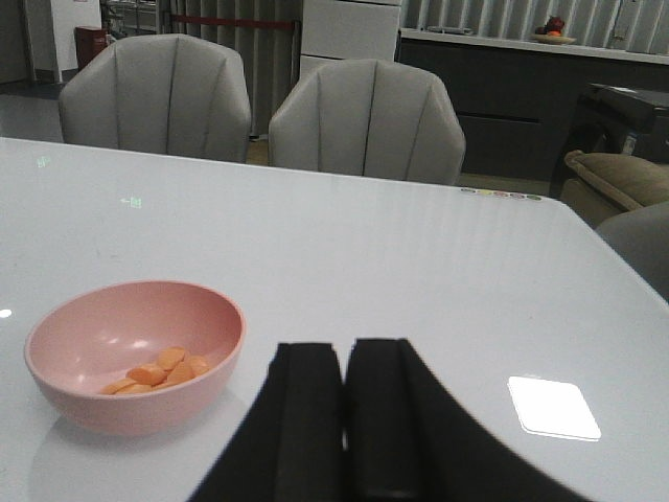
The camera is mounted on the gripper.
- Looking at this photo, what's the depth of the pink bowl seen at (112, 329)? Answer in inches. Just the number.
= 15.3
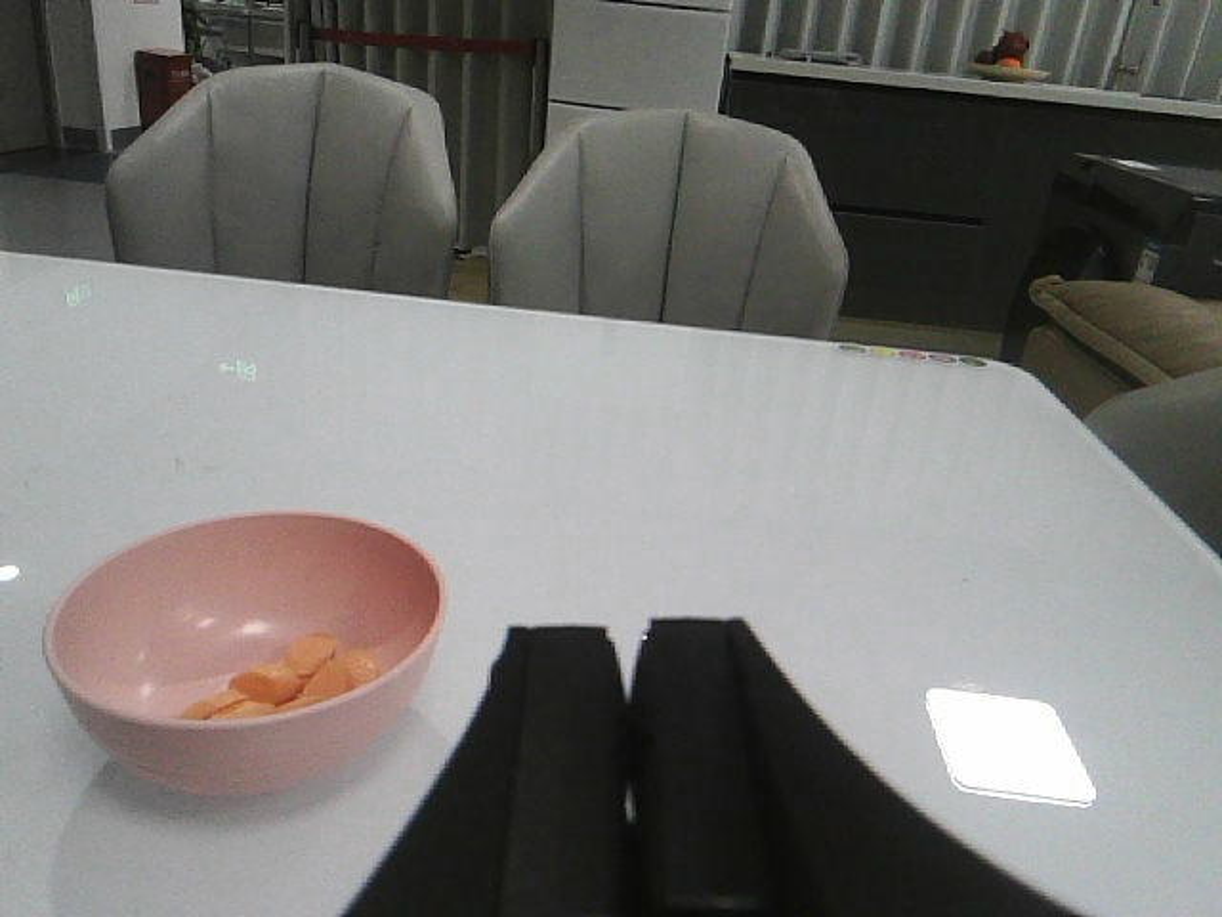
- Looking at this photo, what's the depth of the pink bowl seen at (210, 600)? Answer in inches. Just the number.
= 15.4
